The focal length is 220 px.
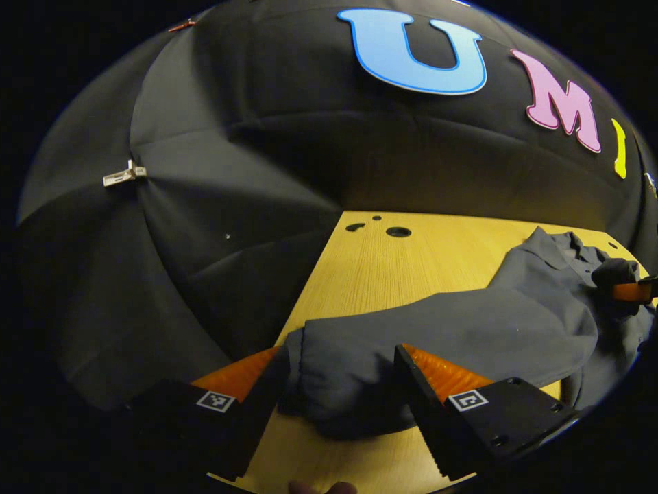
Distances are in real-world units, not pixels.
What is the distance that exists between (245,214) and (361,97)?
1.249 ft

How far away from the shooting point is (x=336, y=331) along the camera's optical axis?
7.45 inches

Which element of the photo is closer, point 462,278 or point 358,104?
point 462,278

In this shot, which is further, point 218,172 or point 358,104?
point 218,172

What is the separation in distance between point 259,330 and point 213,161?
0.495 meters

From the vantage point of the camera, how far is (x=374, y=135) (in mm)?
397

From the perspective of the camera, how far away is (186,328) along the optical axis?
1.329 ft

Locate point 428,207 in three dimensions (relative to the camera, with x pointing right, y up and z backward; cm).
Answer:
(25.0, 11.4, -50.4)

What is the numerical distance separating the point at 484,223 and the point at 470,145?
0.730ft

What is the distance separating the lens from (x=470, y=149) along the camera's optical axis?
1.203 ft

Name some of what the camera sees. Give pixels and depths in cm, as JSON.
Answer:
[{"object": "wooden table", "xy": [410, 264], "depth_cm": 31.2}]

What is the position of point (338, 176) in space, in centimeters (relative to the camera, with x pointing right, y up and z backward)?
(2.2, 18.5, -48.4)

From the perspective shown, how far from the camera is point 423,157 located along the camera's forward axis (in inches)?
16.25

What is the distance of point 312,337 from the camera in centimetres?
18.3

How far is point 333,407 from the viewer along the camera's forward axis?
0.376ft

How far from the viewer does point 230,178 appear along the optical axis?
43.3cm

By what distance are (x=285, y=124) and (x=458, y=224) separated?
46.5cm

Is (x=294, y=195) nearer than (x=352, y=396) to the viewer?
No
